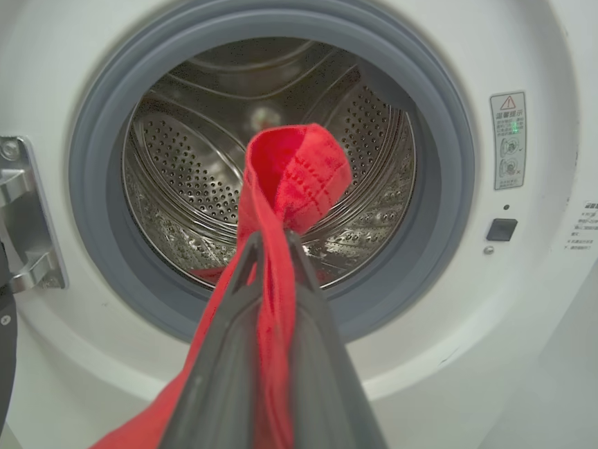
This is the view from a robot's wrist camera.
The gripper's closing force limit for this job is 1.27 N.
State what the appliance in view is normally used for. Washing clothes and other laundry.
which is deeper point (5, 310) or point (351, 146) point (351, 146)
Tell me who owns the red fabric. I can't tell from the photo who owns it.
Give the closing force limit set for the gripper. 1.27 N
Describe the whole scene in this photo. A gripper with dark jaws holds a piece of red fabric in front of a white front-loading washing machine. The machine's round door is open, showing a shiny perforated metal drum with a grey rubber seal around it. A warning label with a triangle symbol is on the right side of the opening.
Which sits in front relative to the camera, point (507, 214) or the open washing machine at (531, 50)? the open washing machine at (531, 50)
